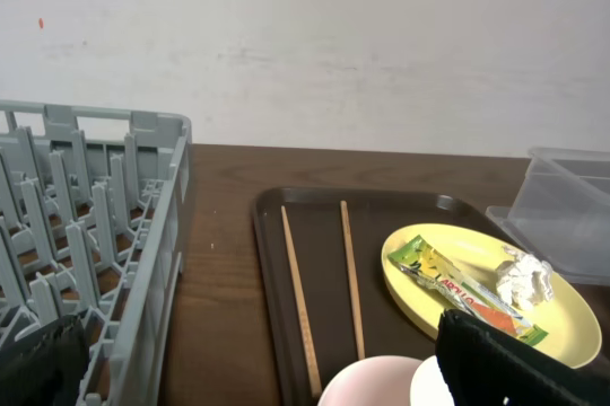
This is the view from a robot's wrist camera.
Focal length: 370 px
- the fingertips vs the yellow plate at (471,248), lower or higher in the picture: Lower
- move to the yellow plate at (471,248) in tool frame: Right: 0.242m / down: 0.154m / forward: 0.277m
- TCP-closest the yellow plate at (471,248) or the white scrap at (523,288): The white scrap
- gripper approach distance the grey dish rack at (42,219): 0.190m
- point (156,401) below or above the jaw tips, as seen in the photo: Below
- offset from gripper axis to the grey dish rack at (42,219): Left: 0.174m / down: 0.069m
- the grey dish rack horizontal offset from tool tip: Left: 0.174m
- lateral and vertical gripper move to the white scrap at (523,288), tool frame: Right: 0.243m / down: 0.142m
